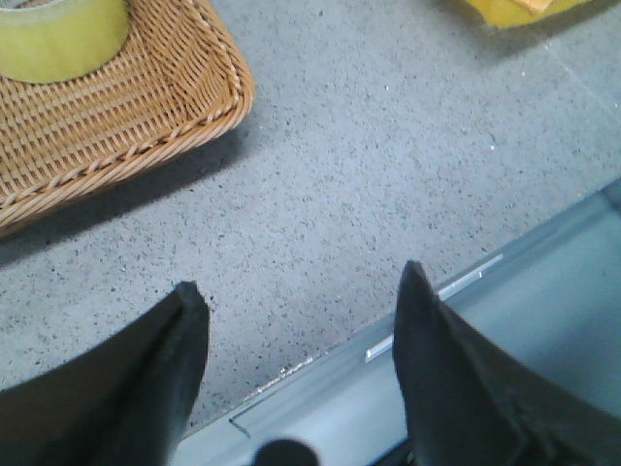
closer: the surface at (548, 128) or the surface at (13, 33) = surface at (13, 33)
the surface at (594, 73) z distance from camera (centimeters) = 40.2
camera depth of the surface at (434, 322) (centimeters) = 10.1
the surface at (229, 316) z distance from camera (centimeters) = 29.4
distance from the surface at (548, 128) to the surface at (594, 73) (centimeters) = 7.8
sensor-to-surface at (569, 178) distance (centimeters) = 35.4
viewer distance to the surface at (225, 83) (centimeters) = 30.1
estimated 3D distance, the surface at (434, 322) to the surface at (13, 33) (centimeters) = 32.3
